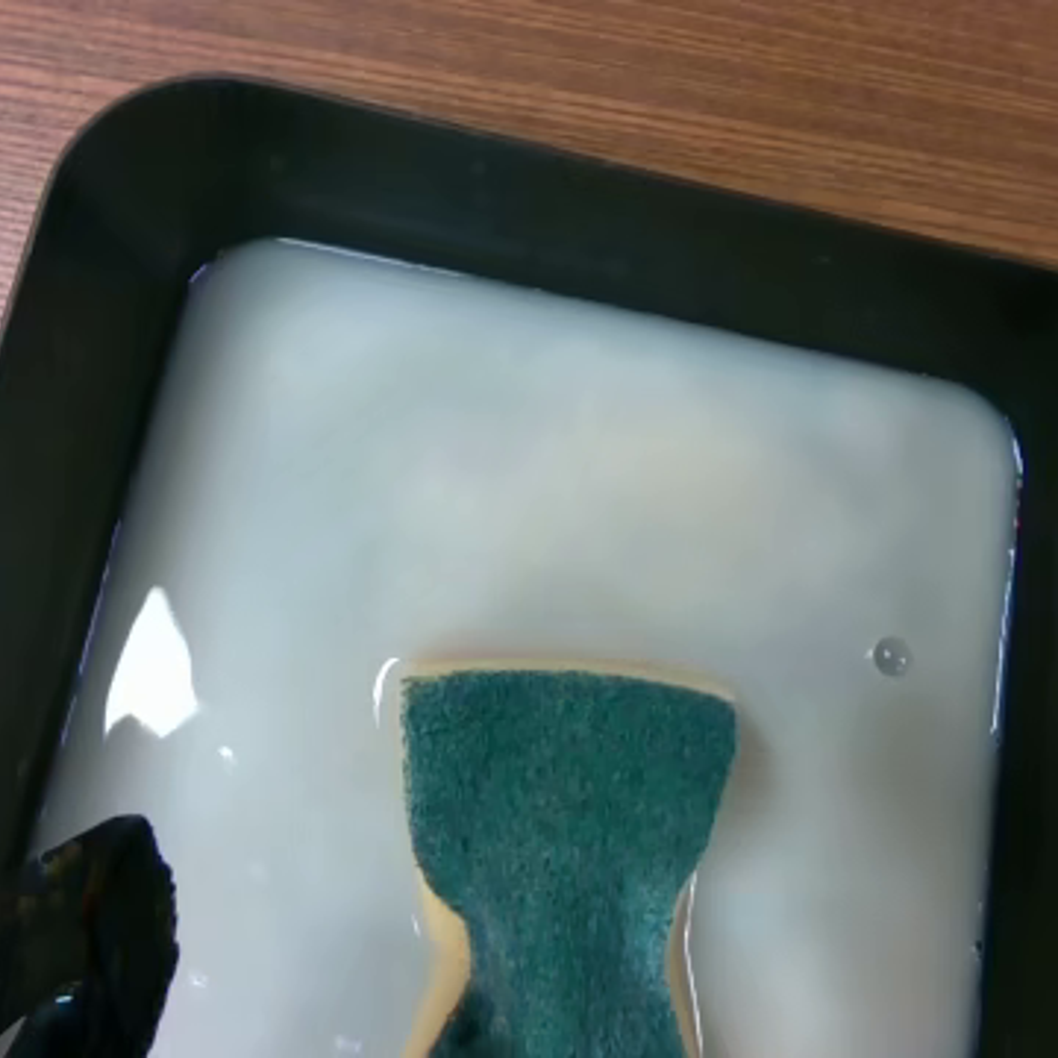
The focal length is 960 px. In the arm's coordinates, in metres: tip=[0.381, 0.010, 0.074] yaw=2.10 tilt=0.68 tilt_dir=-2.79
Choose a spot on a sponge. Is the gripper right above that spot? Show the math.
Sponge: pixel (565, 759)
Where the gripper would land: (585, 813)
Gap right in the picture ≈ -0.003 m
Gap up in the picture ≈ 0.009 m
Picture right, in the arm's axes = (cos(yaw), sin(yaw)) = (cos(2.10), sin(2.10)) = (-0.505, 0.863)
Picture up, in the arm's axes = (-sin(yaw), cos(yaw)) = (-0.863, -0.505)
Move = gap right × picture right + gap up × picture up = -0.003 × (-0.505, 0.863) + 0.009 × (-0.863, -0.505) = (-0.006, -0.007) m
Target = tip + move = (0.381, 0.010) + (-0.006, -0.007) = (0.375, 0.003) m
Length of the move = √((-0.006)² + (-0.007)²) = 0.009 m
Lined up (within 0.02 m)? 0.009 < 0.02, so yes
